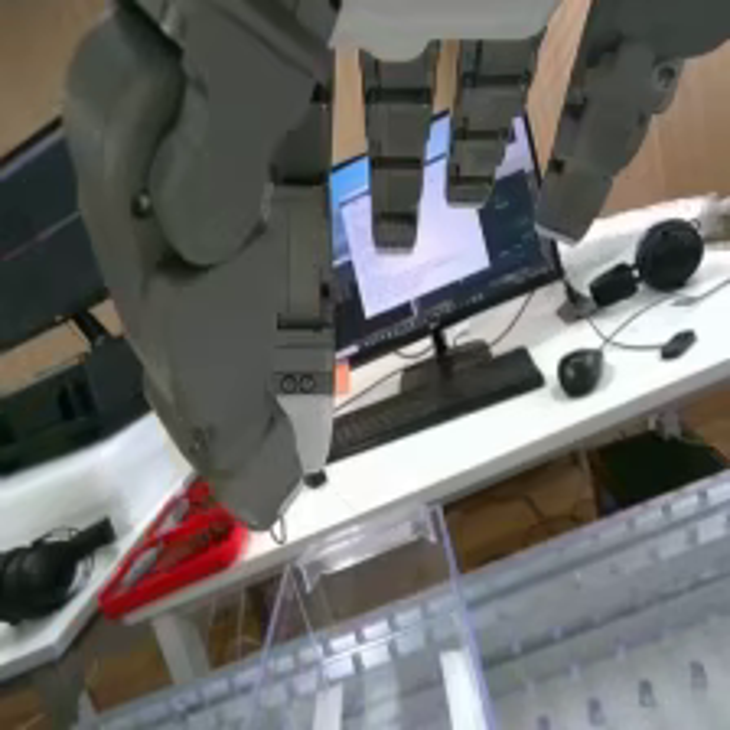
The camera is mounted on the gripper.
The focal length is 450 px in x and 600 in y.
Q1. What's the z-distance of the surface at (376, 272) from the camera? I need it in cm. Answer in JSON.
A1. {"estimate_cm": 96.6}

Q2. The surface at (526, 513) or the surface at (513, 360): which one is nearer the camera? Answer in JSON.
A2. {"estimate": "surface at (513, 360)"}

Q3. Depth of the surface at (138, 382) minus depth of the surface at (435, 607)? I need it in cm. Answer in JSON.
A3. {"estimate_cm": 75.7}

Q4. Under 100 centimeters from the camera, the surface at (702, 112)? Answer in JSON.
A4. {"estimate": false}

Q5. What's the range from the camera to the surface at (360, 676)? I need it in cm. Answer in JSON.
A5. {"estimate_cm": 27.8}

